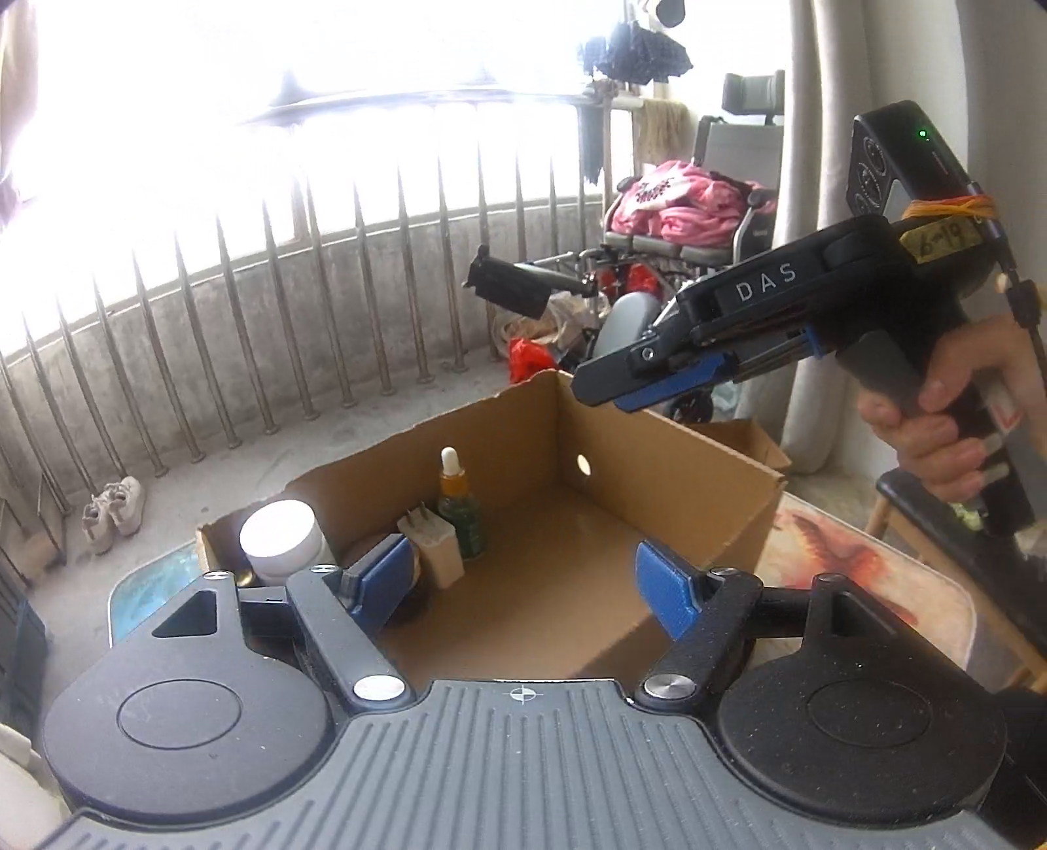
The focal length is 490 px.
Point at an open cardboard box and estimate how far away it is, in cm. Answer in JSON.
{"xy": [673, 484], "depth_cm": 35.3}
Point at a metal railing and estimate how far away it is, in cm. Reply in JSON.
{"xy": [328, 314], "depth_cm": 146.8}
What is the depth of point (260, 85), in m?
1.06
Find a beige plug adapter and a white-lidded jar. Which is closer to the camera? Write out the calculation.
Beige plug adapter: at (438, 552), depth ≈ 35.0 cm
White-lidded jar: at (283, 539), depth ≈ 26.4 cm
Comparison: 26.4 < 35.0
Closer to the camera: white-lidded jar
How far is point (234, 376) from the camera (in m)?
1.38
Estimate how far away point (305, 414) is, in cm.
156.0
